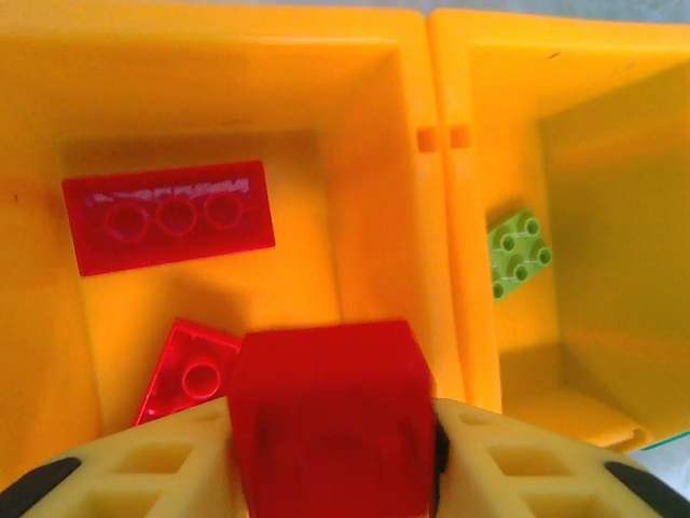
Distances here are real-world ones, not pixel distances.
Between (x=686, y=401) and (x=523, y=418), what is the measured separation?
6.2 cm

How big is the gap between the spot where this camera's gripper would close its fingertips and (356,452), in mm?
21

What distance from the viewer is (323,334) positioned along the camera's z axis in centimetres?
8.1

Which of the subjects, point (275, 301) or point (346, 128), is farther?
point (275, 301)

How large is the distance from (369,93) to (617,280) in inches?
5.54

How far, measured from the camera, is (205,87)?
12.2 centimetres

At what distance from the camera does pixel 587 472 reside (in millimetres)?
61

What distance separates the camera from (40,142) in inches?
5.31

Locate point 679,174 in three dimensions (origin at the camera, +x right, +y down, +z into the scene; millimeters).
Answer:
(128, -33, 157)

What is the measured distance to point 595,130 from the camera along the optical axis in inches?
7.35

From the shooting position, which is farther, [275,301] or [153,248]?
[275,301]

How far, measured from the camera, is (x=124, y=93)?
0.12 meters

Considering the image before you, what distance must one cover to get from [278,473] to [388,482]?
0.064 feet

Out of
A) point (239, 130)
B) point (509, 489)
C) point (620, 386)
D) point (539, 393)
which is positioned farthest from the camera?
point (539, 393)

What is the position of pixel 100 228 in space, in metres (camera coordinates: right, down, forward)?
(-0.076, -0.011, 0.136)

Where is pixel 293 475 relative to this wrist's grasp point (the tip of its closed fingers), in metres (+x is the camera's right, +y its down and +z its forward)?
(-0.008, 0.002, -0.021)

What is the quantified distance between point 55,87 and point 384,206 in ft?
0.31

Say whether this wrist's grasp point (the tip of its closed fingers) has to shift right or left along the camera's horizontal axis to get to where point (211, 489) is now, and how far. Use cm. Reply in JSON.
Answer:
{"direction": "left", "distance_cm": 1.9}

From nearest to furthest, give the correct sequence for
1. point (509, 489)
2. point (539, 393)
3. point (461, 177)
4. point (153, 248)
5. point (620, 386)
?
point (509, 489) → point (461, 177) → point (153, 248) → point (620, 386) → point (539, 393)

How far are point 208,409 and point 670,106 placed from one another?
189 millimetres

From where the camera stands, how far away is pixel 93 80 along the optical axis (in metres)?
0.11

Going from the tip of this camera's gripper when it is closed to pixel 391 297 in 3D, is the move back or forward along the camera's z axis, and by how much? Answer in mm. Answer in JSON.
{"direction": "forward", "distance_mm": 40}

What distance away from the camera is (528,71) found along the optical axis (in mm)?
146

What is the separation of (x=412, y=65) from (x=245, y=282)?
103 millimetres

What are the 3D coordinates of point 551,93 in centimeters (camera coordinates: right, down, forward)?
(8.9, -7.0, 17.4)

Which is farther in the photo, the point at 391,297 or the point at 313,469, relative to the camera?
the point at 391,297

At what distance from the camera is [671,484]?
0.26m
